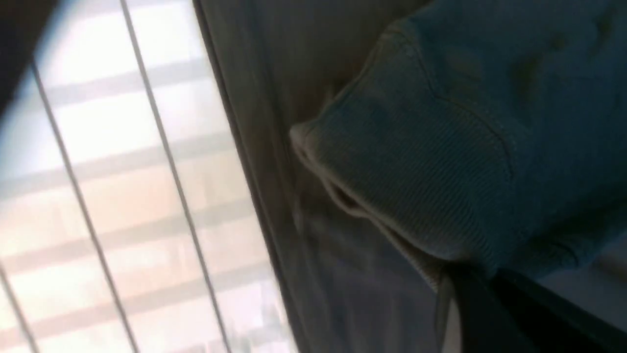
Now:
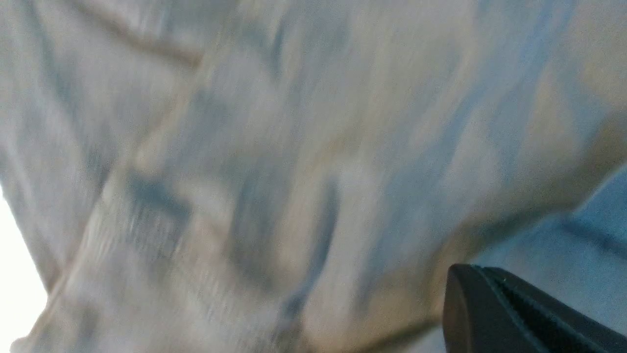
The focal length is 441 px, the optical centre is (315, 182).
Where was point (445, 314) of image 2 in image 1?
on the gripper
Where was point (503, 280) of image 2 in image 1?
on the gripper
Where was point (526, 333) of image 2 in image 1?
on the gripper
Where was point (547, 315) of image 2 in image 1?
on the gripper
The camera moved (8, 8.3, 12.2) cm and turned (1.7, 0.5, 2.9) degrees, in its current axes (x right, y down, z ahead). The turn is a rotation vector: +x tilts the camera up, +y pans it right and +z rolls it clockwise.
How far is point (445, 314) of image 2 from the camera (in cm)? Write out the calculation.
In image 1: it moves with the camera, so can't triangulate
Depth by eye ≈ 11.5 cm
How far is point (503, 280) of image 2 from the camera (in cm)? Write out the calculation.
In image 1: it moves with the camera, so can't triangulate
Depth by eye ≈ 10.5 cm
